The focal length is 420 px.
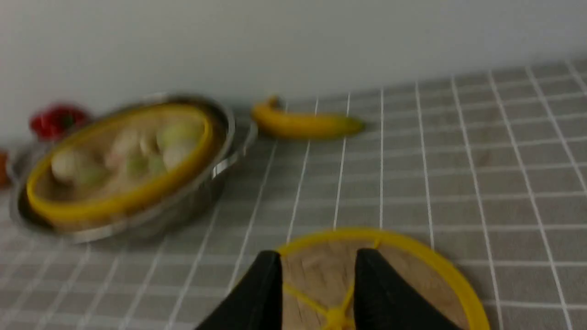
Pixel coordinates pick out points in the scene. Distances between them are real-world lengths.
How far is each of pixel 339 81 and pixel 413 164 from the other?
216mm

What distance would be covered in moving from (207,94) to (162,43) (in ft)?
0.337

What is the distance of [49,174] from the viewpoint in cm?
50.4

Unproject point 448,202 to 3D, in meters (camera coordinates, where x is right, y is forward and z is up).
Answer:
(0.144, 0.409, -0.029)

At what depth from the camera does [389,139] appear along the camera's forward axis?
495 mm

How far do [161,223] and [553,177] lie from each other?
39.6 centimetres

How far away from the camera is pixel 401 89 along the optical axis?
1.839 ft

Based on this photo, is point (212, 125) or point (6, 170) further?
point (6, 170)

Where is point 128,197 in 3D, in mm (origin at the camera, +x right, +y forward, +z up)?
(-168, 404, -24)

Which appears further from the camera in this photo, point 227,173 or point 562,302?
point 227,173

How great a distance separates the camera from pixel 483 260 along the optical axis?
1.169 feet

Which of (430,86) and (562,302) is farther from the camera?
(430,86)

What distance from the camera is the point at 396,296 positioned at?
0.088 meters

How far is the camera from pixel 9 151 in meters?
0.694

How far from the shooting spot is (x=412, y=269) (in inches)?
13.78

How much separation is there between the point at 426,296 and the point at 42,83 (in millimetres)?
677

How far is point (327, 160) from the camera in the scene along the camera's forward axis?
0.493m
